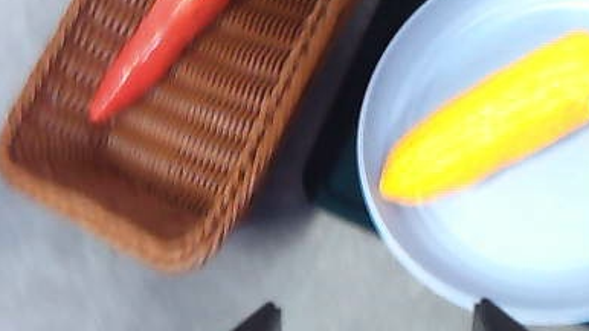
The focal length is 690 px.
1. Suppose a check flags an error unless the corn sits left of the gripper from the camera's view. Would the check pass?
no
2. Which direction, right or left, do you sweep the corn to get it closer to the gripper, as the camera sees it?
left
